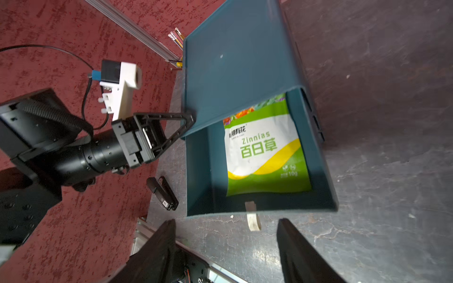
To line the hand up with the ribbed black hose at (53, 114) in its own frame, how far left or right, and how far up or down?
21.0 cm left, then 2.7 cm up
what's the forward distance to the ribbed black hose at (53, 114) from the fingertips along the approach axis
12.2 cm
